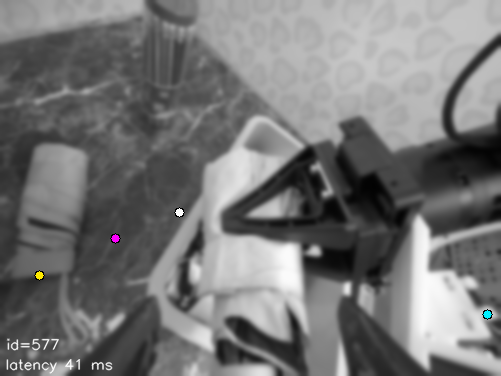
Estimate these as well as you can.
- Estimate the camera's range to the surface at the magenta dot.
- Depth: 30.5 centimetres.
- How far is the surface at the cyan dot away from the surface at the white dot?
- I'd say 35.3 centimetres.
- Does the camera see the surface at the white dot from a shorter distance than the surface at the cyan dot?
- no
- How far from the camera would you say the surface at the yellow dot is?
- About 24.1 centimetres from the camera.
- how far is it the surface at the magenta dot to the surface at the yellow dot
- I get 8.4 centimetres.
